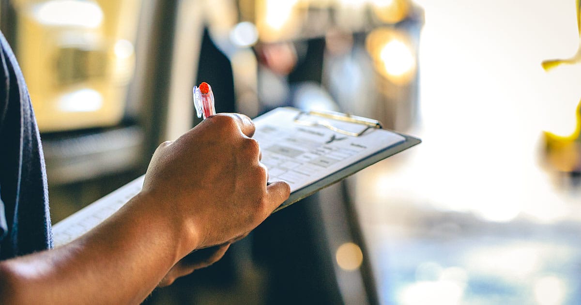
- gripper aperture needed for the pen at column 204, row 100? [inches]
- 0.5 inches
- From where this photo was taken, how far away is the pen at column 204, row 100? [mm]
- 543 millimetres
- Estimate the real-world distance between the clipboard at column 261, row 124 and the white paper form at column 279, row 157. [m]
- 0.079 metres
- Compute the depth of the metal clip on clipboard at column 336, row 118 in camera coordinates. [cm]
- 65.9 centimetres
